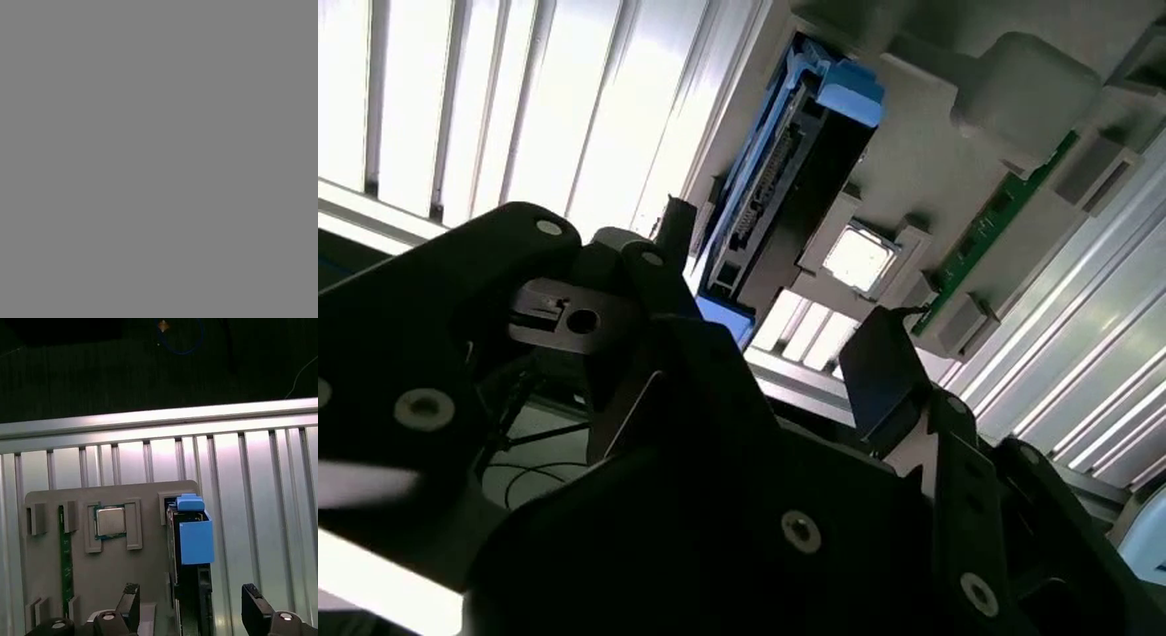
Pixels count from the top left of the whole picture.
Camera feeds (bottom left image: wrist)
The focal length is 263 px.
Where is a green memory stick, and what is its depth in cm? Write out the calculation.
Location: (65, 562)
Edges: (64, 513), (68, 612)
Size in the image = sqrt((68 - 64)**2 + (612 - 513)**2) = 99 px
Real size ~ 10.9 cm
Depth = focal length * real size / size in the image = 263 * 10.9 / 99 = 29.0 cm
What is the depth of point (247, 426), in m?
0.329
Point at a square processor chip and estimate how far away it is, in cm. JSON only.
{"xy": [111, 521], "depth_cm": 30.0}
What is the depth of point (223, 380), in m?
1.160
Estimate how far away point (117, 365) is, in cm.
113.9
